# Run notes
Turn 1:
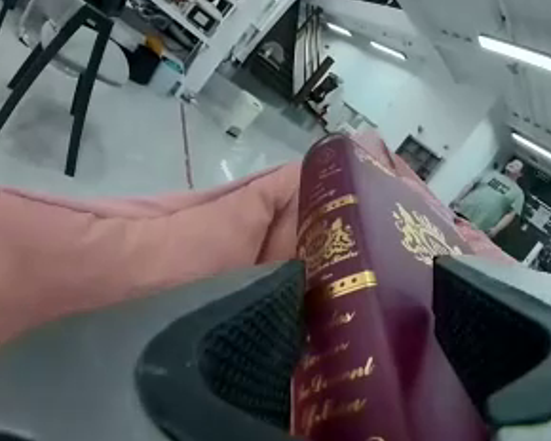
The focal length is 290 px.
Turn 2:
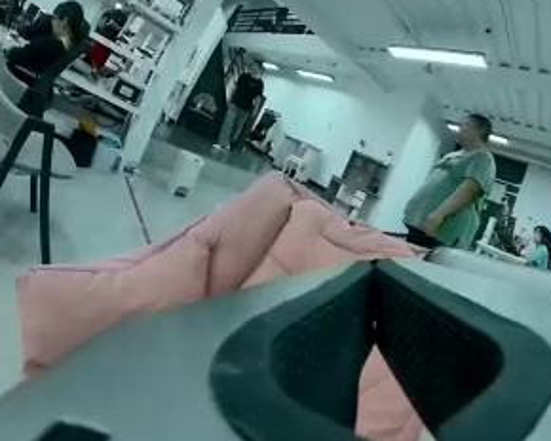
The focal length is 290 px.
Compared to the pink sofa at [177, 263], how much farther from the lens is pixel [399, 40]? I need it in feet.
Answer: 8.0
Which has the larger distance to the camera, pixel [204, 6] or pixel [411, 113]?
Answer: pixel [411, 113]
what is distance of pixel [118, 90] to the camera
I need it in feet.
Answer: 8.0
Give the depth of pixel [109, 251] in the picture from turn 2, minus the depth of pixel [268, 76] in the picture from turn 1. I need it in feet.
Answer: -10.0
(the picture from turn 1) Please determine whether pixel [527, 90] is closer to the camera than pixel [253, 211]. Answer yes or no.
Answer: no
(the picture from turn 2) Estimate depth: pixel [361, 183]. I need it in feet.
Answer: 15.5
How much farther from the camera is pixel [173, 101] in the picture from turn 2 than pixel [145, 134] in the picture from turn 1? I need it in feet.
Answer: 10.0
